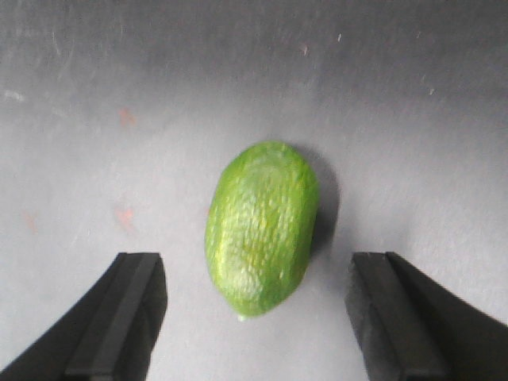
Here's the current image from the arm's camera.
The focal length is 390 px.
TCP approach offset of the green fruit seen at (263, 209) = 0.05 m
